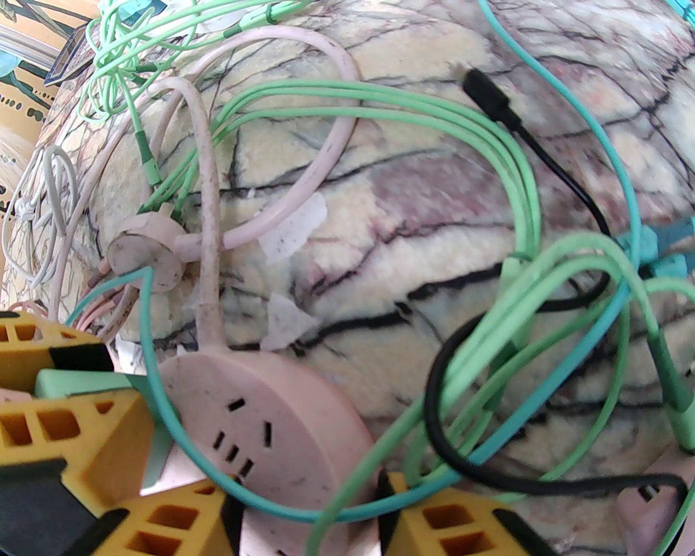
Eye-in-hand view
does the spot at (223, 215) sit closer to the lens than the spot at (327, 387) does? no
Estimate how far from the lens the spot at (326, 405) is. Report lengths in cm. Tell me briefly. 9.6 centimeters or so.
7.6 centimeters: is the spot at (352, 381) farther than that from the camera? yes
